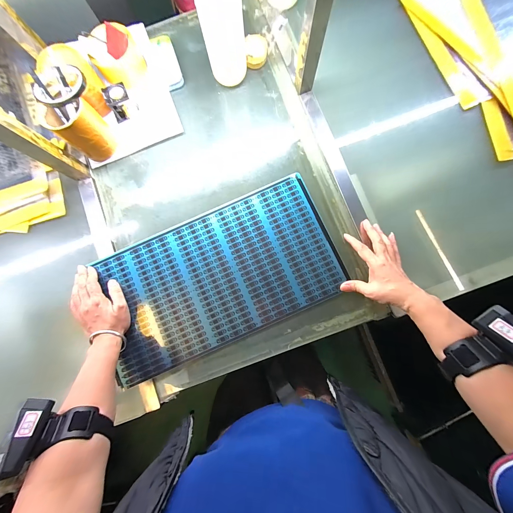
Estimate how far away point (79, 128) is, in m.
0.39
